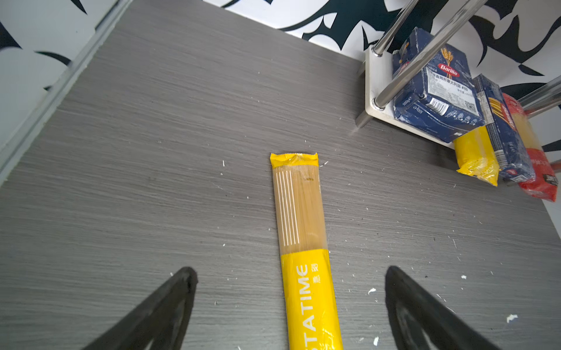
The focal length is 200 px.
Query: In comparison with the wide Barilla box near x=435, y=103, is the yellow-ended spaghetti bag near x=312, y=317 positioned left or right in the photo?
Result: left
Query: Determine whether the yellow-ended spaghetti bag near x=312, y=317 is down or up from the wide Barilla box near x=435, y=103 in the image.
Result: down
